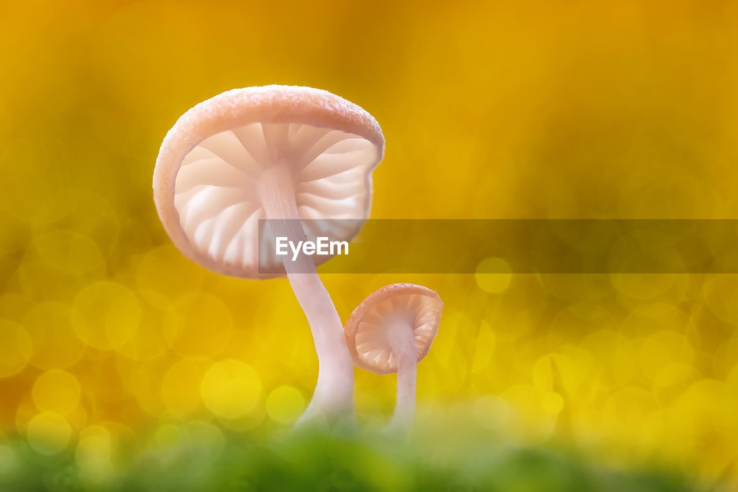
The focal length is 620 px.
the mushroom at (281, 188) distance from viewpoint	4.6 centimetres
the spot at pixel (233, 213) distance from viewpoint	5.3 centimetres
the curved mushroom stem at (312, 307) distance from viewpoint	4.5 centimetres
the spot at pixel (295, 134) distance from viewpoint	4.5 centimetres
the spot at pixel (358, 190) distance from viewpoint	5.4 centimetres
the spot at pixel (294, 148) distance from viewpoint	4.6 centimetres
